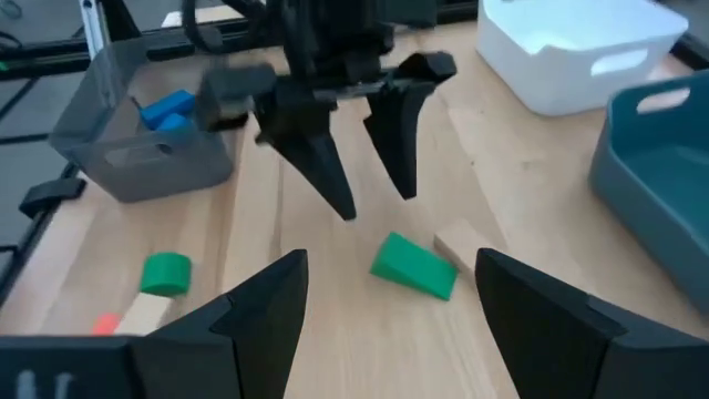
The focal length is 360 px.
<question>Pushing the green block at 407,265 away from the blue block at 178,103: right or left, camera view? Format: JSON</question>
<answer>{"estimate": "right"}</answer>
<question>Which way, left or right, is the wrong direction to pan the camera to centre the blue block at 178,103? Format: JSON</question>
<answer>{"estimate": "right"}</answer>
<question>If a depth image from this camera shows near things brighter, would the green block at 407,265 appear brighter than the blue block at 178,103? Format: JSON</question>
<answer>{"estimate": "yes"}</answer>
<question>For the shortest reach from an image edge to the grey bin at 146,164, should the arm enter from the left or right edge? Format: JSON</question>
<answer>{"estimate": "left"}</answer>
